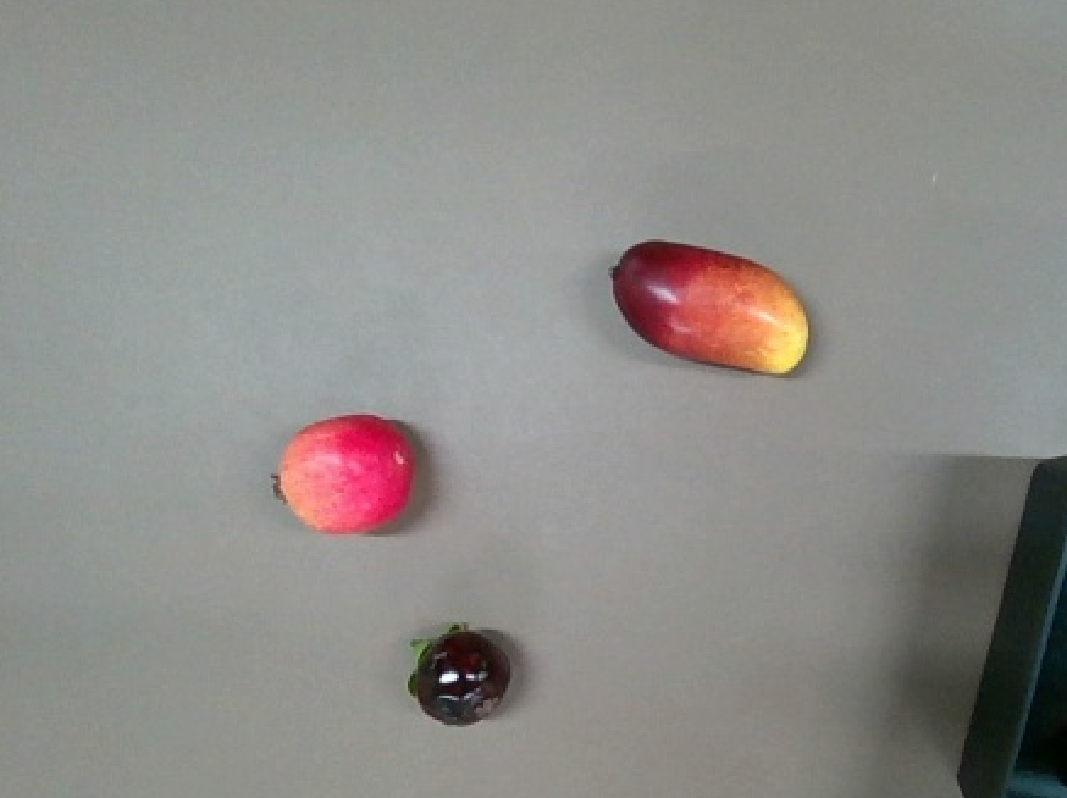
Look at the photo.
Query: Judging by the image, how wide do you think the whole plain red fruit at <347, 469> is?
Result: about 81 millimetres
